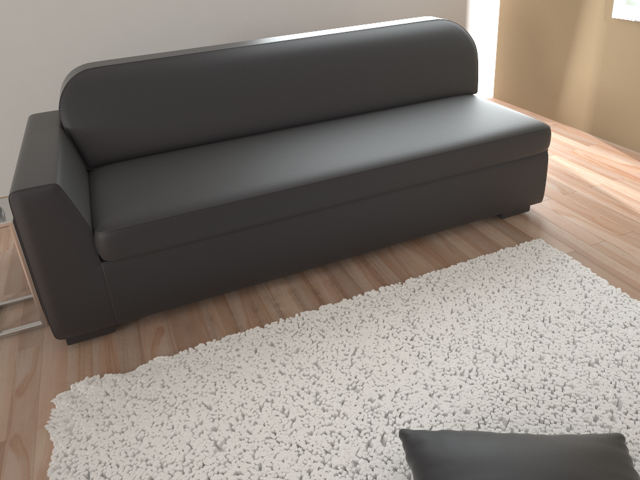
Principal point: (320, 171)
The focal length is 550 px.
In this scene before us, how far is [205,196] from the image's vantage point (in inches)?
79.1

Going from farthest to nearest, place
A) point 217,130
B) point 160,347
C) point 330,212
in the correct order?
point 217,130 > point 330,212 > point 160,347

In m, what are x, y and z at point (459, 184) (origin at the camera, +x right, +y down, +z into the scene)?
(0.61, 0.05, 2.42)

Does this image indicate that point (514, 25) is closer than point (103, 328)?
No

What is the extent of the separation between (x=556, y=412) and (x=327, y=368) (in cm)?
69

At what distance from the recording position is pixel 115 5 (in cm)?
311

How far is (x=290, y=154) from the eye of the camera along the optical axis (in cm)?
231

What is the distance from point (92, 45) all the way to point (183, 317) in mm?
1805

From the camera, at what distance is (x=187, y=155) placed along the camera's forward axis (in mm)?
2372

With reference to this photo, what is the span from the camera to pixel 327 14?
3611 millimetres

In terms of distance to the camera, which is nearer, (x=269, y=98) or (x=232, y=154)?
(x=232, y=154)

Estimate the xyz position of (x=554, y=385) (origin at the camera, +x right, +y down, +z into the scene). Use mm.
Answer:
(715, 651, 1675)

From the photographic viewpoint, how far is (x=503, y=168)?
2.49 m

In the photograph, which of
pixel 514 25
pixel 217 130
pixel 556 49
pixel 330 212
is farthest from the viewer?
pixel 514 25

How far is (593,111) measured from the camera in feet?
11.5

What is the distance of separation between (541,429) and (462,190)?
1103 mm

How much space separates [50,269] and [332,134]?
126cm

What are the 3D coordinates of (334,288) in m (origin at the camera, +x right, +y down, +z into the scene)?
(0.06, 0.47, 2.24)

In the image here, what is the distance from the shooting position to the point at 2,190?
3233 mm

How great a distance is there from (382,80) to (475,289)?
3.79ft

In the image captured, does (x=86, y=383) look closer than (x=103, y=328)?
Yes

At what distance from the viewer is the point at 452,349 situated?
1.84 meters

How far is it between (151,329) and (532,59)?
315cm
